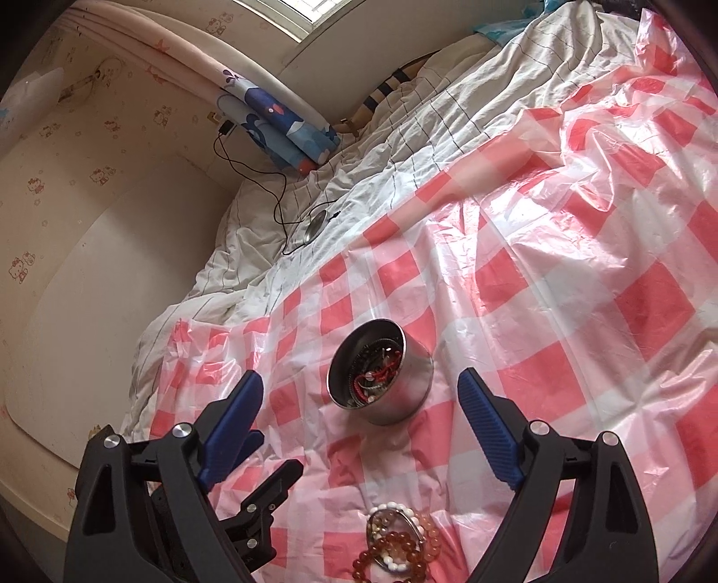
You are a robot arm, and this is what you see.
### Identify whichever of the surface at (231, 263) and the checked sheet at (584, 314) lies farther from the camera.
the surface at (231, 263)

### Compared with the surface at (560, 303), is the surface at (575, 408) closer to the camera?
yes

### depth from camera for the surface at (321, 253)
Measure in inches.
22.2 inches

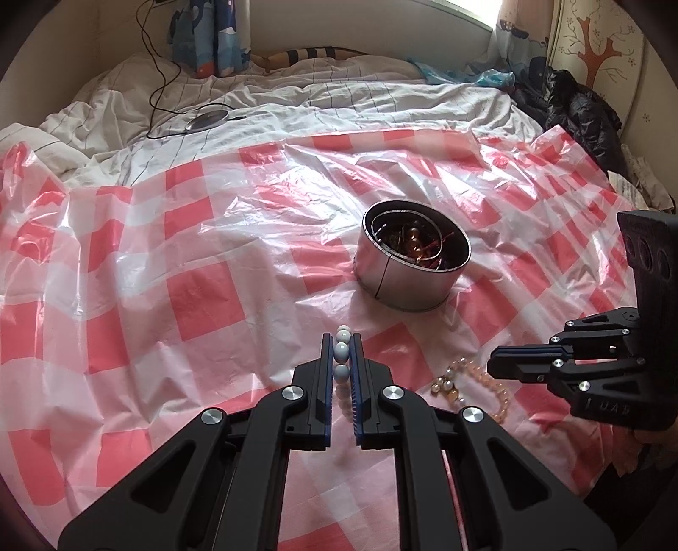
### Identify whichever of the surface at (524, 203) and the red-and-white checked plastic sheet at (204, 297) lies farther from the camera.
the surface at (524, 203)

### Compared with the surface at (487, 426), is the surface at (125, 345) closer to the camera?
no

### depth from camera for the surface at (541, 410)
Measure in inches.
5.8 inches

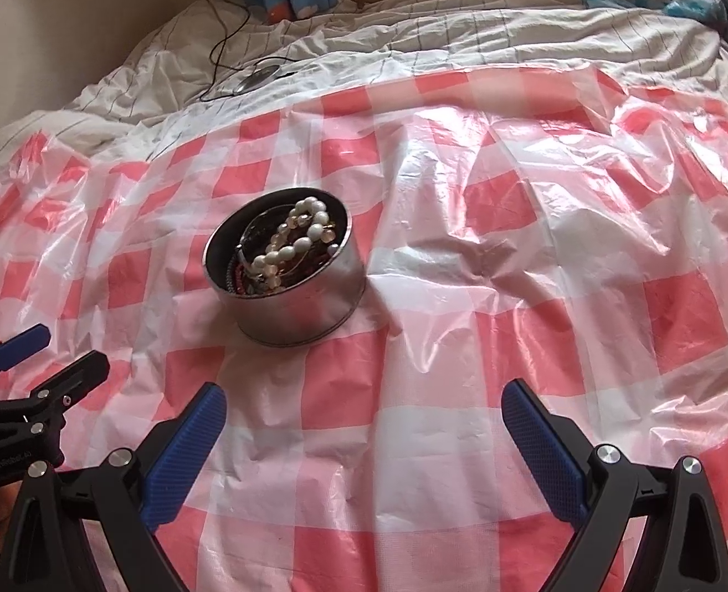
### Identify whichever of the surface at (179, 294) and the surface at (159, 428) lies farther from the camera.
the surface at (179, 294)

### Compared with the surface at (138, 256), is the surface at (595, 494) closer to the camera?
yes

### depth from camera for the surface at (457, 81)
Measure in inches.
11.7 inches

